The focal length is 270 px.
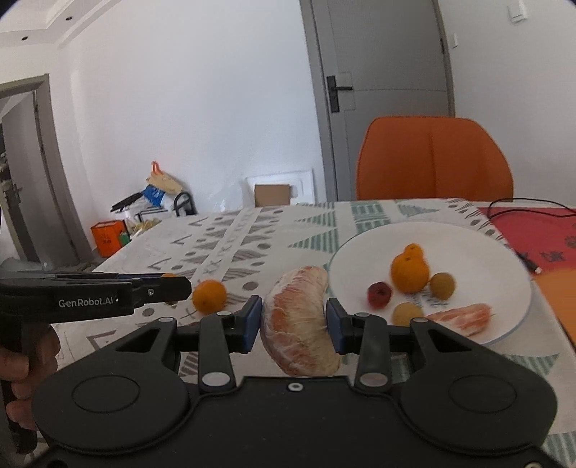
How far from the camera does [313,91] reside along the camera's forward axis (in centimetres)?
145.6

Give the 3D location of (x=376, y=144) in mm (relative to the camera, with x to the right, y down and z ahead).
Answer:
(215, -250, 665)

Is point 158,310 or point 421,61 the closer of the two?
point 158,310

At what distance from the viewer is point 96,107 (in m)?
1.67

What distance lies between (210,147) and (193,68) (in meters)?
0.60

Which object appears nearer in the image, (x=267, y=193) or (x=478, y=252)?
(x=478, y=252)

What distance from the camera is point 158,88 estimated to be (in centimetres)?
156.2

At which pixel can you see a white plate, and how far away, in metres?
[479, 245], 0.258 metres

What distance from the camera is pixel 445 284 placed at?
0.22m

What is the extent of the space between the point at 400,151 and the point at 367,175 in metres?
0.13

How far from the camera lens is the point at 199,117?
5.358 feet

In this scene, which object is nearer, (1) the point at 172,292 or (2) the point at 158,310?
(1) the point at 172,292

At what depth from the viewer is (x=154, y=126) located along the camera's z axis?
170.0cm

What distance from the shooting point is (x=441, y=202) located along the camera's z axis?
45.4 centimetres

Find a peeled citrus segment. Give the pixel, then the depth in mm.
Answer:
(299,320), 119 mm

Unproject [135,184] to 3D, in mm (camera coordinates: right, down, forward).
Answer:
(-1346, -450, 1940)

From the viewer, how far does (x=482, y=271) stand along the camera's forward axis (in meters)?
0.24

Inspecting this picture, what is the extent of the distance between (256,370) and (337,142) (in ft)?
5.13

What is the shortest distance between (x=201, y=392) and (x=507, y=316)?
0.22m
